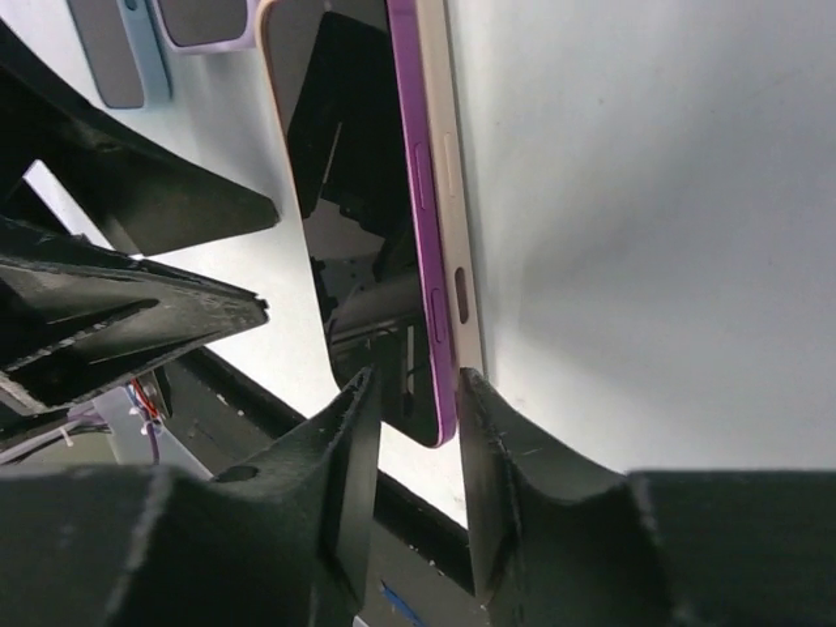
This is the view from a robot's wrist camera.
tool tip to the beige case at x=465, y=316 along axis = 2.1cm
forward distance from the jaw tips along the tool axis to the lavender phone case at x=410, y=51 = 5.5cm
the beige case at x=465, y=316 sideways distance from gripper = Right: 1.5cm
